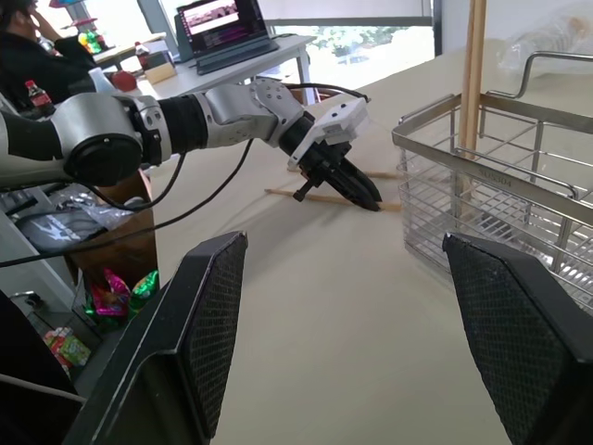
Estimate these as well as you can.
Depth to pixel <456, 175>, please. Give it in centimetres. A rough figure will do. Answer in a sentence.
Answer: In camera coordinates, pixel <456, 175> has a depth of 24 centimeters.
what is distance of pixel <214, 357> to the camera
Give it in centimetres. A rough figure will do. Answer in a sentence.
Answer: Pixel <214, 357> is at a depth of 7 centimeters.
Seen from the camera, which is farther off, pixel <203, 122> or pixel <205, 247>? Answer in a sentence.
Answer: Ranking pixel <203, 122> and pixel <205, 247> by depth, the farther comes out as pixel <203, 122>.
